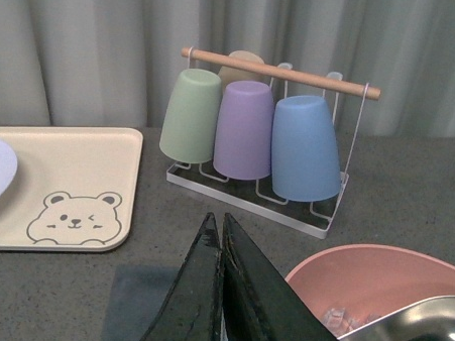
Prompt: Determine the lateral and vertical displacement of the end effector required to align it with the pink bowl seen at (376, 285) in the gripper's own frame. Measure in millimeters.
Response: Right 165 millimeters, down 216 millimeters

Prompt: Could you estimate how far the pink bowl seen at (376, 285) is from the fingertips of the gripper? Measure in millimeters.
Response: About 314 millimeters

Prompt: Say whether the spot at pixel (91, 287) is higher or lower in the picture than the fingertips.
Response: Lower

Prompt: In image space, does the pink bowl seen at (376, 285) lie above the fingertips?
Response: No

